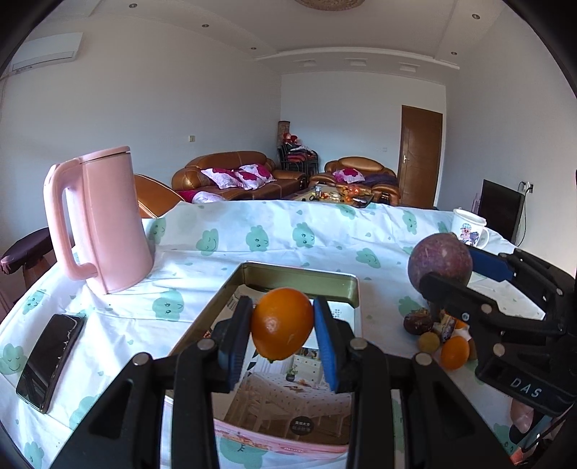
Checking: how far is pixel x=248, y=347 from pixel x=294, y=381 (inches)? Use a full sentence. From pixel x=248, y=347 to pixel x=294, y=381 it is 2.4in.
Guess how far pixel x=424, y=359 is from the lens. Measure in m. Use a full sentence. From where the picture was taken, pixel x=424, y=359 is about 0.061m away.
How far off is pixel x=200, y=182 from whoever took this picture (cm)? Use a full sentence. The distance between the lens and pixel x=200, y=182 is 233.8cm.
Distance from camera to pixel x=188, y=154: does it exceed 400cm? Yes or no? No
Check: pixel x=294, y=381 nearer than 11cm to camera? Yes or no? No
